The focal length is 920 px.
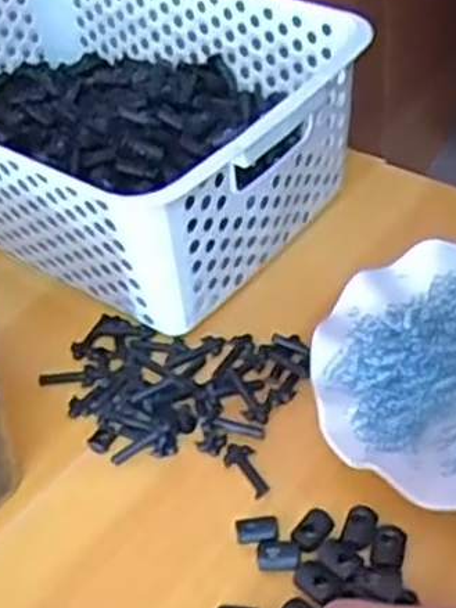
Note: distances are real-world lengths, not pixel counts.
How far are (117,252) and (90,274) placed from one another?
48mm

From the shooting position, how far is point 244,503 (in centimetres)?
44.6

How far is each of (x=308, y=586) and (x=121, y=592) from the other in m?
0.088

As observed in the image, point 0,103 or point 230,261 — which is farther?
point 0,103

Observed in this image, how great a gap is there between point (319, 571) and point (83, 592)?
0.364 feet

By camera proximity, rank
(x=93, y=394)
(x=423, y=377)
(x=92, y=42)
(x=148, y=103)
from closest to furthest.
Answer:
(x=423, y=377) < (x=93, y=394) < (x=148, y=103) < (x=92, y=42)

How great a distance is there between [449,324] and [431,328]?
0.011 metres

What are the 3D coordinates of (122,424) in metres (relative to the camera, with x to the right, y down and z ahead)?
(-0.056, 0.065, 0.490)

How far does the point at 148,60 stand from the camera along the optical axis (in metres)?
0.670

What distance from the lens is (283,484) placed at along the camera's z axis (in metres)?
0.455

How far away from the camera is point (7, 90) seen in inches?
26.79

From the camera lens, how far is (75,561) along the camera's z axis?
43.8 cm

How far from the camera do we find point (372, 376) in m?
0.461

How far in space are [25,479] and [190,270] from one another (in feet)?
0.459

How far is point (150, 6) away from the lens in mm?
649

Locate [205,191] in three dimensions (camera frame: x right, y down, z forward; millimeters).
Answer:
(-11, -57, 474)

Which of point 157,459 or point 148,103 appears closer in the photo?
point 157,459

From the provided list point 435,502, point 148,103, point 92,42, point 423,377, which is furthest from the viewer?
point 92,42

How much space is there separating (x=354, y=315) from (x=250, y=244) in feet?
0.249

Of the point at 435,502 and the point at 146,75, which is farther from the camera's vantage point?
the point at 146,75

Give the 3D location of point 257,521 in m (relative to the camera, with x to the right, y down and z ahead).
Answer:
(0.014, 0.105, 0.438)

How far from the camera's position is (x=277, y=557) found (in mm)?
420

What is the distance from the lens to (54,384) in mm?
521
